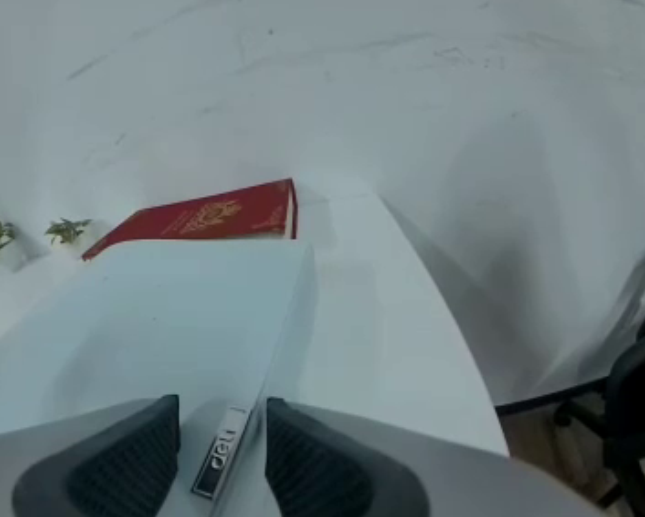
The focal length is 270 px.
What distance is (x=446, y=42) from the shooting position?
32.3 centimetres

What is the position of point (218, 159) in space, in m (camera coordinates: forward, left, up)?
(0.378, 0.148, 0.151)

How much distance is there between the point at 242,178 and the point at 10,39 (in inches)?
19.85

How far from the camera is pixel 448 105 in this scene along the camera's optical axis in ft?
1.206

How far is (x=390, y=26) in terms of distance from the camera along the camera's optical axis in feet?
1.012

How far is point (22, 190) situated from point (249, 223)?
1.786 feet

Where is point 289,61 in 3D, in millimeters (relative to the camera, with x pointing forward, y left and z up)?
(320, 27, 257)

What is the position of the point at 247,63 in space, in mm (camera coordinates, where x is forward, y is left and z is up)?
(314, 82, 261)

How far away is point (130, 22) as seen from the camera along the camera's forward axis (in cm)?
25.1

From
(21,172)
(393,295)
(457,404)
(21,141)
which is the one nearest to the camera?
(457,404)

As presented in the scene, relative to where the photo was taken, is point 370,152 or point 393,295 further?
point 370,152

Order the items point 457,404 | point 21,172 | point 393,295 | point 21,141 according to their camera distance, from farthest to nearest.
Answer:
point 21,172 > point 21,141 > point 393,295 > point 457,404

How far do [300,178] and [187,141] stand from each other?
180 millimetres

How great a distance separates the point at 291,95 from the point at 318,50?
0.229 ft

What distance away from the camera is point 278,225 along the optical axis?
26.5 cm

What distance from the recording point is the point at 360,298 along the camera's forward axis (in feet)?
0.823

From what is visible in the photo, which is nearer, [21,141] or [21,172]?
[21,141]

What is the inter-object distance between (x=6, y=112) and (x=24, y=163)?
0.112 metres

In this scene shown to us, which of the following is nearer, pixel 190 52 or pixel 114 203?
pixel 190 52

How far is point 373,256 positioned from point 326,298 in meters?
0.077

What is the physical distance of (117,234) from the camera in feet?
1.029

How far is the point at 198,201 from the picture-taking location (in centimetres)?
39.0

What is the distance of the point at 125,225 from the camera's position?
33.9cm
